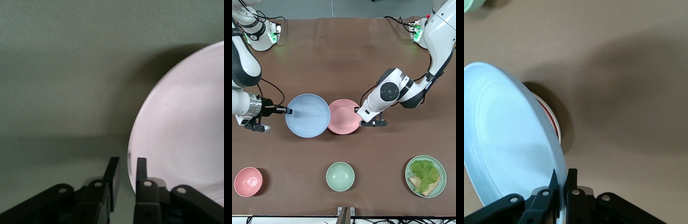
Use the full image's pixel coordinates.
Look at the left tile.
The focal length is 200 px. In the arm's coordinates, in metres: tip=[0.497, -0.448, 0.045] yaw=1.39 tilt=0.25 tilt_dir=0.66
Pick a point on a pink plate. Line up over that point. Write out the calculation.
Pink plate: pixel (217, 126)
Spot straight below the gripper: (121, 149)
Offset right in the picture ≈ 0.096 m
Offset up in the picture ≈ 0.024 m
Picture right, in the arm's axes = (cos(yaw), sin(yaw)) = (cos(1.39), sin(1.39)) = (0.180, 0.984)
Picture up, in the arm's axes = (-sin(yaw), cos(yaw)) = (-0.984, 0.180)
Move = offset right * picture right + offset up * picture up = 0.096 * (0.180, 0.984) + 0.024 * (-0.984, 0.180) = (-0.006, 0.099) m
Target = tip + move = (0.497, -0.448) + (-0.006, 0.099) = (0.491, -0.349) m
Distance to move = sqrt((-0.006)^2 + 0.099^2) = 0.099 m
Lined up already (within 0.02 m)? 0.099 >= 0.02, so no
